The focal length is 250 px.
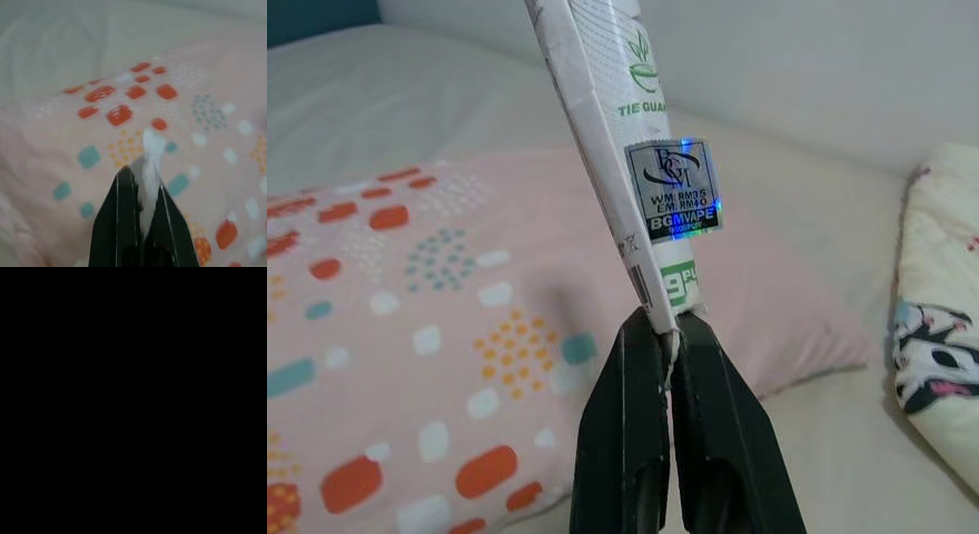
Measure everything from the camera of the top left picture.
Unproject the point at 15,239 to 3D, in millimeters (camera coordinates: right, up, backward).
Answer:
(-167, -150, -336)

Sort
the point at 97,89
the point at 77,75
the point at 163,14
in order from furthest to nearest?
the point at 163,14, the point at 77,75, the point at 97,89

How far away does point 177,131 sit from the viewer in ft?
1.000

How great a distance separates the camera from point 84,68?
1.905 ft

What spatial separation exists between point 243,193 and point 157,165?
0.241 meters

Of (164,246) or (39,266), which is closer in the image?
(164,246)

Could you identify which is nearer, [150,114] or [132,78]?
[150,114]

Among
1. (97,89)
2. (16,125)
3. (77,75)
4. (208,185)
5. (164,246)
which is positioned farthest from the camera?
(77,75)

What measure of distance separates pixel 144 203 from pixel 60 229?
0.213m

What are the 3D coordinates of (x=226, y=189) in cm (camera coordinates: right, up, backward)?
(10.4, -6.3, -28.3)

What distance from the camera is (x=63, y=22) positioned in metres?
0.749

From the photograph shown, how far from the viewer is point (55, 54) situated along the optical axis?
0.624 m

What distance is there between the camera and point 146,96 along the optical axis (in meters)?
0.337

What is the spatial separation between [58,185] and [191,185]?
0.146m

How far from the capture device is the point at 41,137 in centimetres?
29.8

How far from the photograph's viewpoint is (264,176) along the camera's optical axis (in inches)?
11.99

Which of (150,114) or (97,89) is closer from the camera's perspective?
(150,114)

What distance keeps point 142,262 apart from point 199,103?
0.956 feet

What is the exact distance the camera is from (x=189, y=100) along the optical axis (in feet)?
1.111

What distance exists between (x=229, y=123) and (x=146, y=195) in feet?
0.915

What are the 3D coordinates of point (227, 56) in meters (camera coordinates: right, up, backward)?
(0.157, 0.130, -0.423)

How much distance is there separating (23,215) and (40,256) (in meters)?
0.057

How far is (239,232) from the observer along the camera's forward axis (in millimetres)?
275
